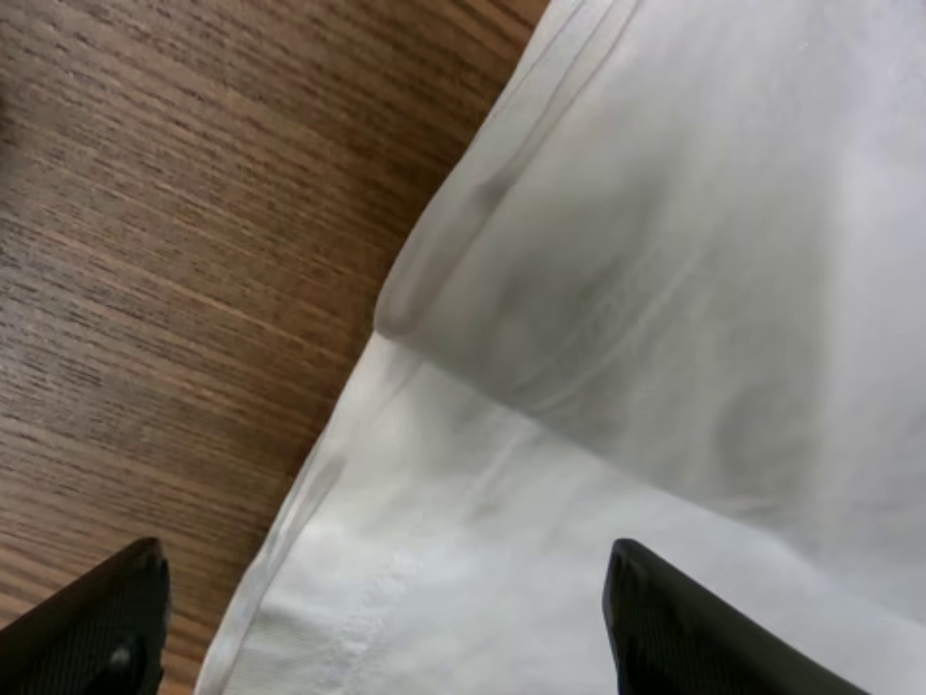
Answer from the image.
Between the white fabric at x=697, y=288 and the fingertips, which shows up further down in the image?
The fingertips are further down in the image.
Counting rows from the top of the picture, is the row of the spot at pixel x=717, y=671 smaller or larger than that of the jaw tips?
The row number is larger for the spot at pixel x=717, y=671.
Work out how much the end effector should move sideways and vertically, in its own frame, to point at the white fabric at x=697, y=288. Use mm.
Go 54 millimetres to the right and 34 millimetres up.
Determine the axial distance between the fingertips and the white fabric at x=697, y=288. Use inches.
Roughly 1.3 inches.
